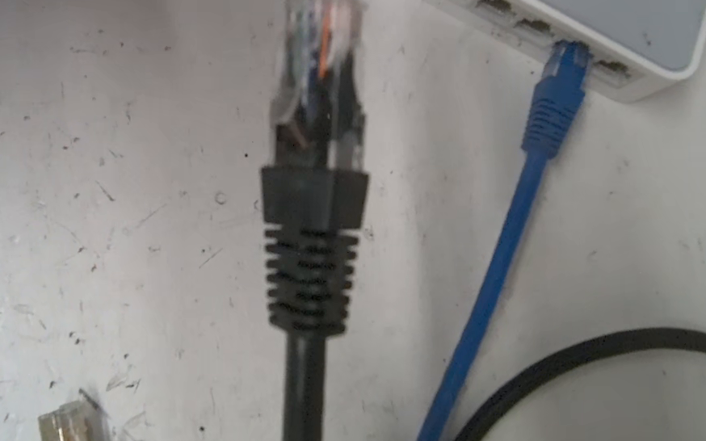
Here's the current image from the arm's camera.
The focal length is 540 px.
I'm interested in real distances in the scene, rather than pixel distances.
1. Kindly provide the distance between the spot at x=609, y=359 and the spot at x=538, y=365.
1.2 inches.
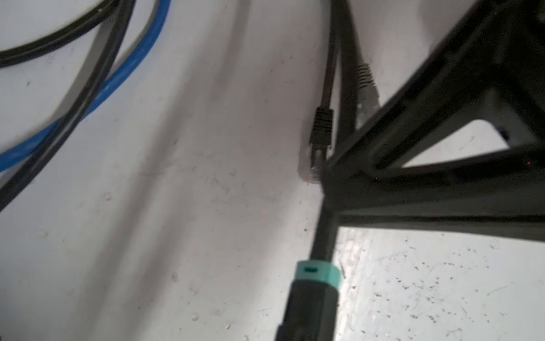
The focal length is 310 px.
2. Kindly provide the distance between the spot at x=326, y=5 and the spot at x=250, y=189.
5.0 inches.
